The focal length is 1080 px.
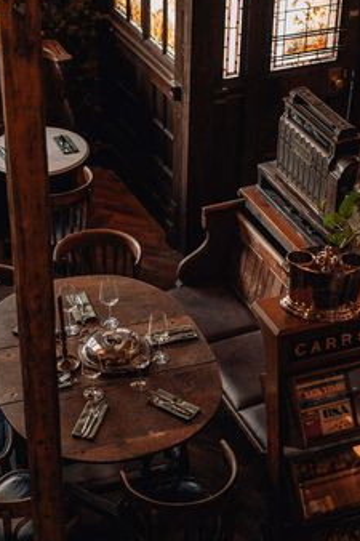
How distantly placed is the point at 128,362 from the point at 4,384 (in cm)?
60

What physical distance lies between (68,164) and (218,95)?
1.06 metres

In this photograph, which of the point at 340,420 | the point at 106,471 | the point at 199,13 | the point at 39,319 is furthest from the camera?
the point at 199,13

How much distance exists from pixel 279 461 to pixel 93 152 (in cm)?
464

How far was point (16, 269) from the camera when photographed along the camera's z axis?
340cm

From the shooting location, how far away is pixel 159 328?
17.8 ft

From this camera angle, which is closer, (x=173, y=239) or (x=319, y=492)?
(x=319, y=492)

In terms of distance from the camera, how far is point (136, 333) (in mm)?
5353

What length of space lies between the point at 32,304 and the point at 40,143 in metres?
0.57

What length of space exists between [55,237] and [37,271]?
338cm

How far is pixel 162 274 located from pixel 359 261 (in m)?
3.06

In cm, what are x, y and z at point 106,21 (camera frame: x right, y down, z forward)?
(-55, -185, 824)

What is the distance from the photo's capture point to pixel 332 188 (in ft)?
17.4

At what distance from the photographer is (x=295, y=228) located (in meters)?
5.64

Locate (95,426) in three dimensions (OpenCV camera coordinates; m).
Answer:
(-0.38, 0.70, 4.77)

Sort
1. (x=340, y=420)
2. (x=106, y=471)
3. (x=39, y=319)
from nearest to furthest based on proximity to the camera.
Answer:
1. (x=39, y=319)
2. (x=340, y=420)
3. (x=106, y=471)

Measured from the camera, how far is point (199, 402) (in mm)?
4961

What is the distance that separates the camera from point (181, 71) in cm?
706

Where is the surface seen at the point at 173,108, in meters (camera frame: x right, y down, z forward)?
(-0.04, -1.08, 7.32)

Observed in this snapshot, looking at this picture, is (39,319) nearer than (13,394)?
Yes

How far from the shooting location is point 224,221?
613 centimetres

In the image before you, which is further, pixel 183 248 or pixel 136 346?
pixel 183 248

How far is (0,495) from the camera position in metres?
4.86
